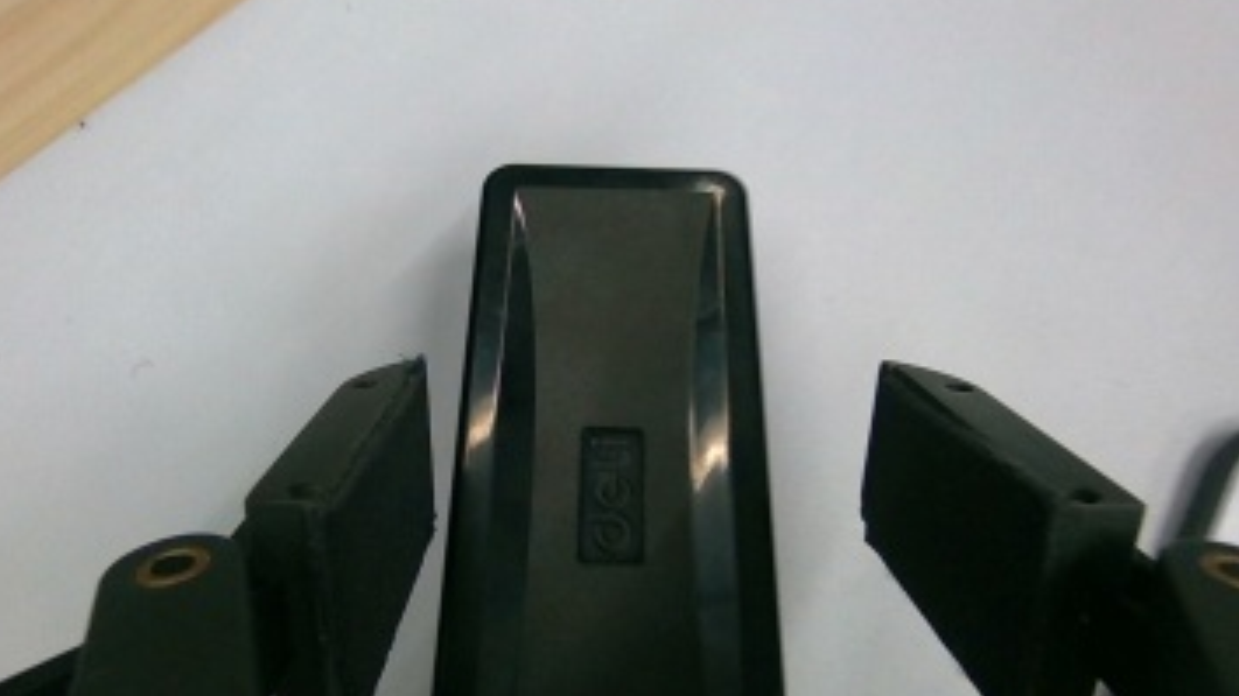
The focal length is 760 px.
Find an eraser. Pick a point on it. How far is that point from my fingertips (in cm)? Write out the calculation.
Where the fingertips would meet: at (649, 418), depth ≈ 11.4 cm
Eraser: at (614, 473), depth ≈ 12.1 cm
Ahead = object depth - fingertip depth = 12.1 - 11.4 = 0.7 cm
Right of the fingertips ≈ -0.5 cm
Down from the fingertips ≈ 0.9 cm
Total distance = √(ahead² + right² + down²) = √(0.7² + (-0.5)² + 0.9²) = 1.2 cm
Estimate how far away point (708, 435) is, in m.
0.123
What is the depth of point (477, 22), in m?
0.199
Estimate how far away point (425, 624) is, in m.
0.139
